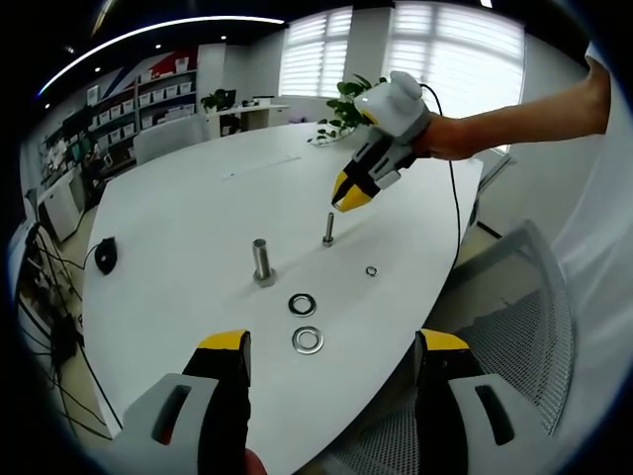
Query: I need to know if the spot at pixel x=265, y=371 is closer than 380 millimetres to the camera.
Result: yes
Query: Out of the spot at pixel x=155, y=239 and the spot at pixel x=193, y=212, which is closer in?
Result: The spot at pixel x=155, y=239 sits closer.
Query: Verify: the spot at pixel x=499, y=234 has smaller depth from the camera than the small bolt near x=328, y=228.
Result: no
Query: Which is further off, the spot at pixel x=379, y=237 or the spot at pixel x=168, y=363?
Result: The spot at pixel x=379, y=237 sits farther back.
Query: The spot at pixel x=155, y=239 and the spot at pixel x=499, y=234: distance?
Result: Approximately 2935 millimetres.
